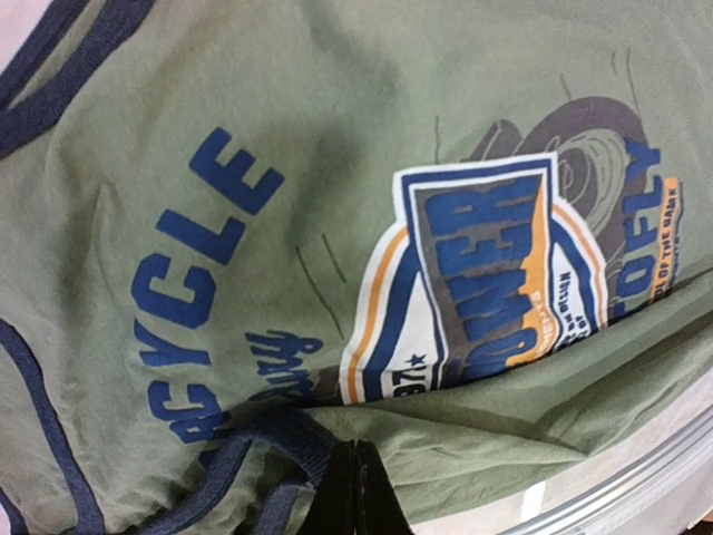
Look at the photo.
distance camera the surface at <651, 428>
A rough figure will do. ~8in.
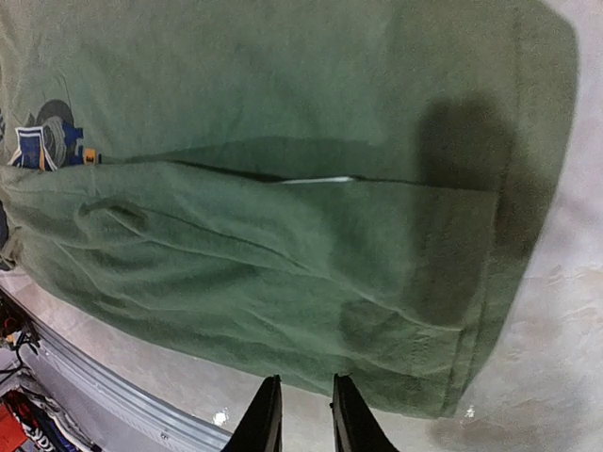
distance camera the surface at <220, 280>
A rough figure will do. ~7in.
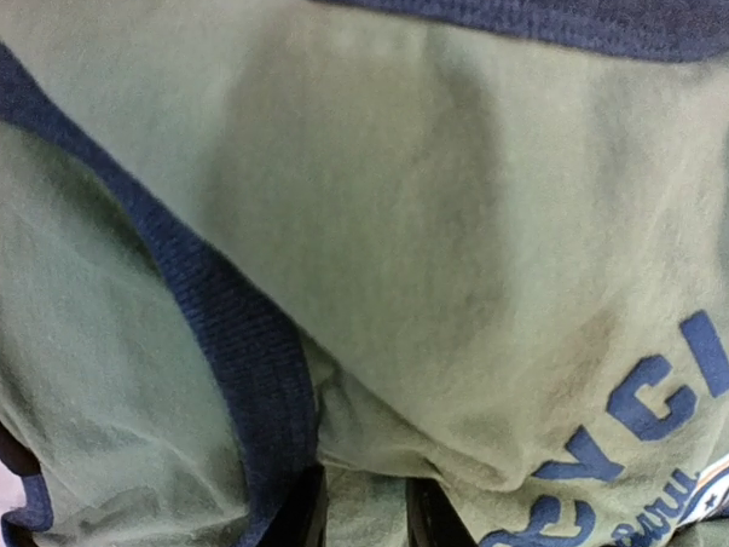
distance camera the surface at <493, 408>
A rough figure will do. ~3in.
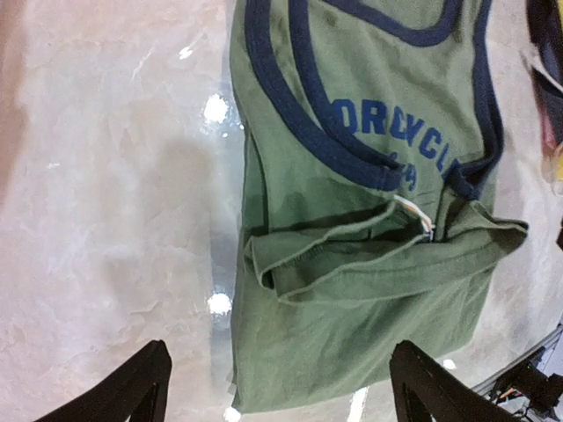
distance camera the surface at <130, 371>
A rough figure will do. ~3in.
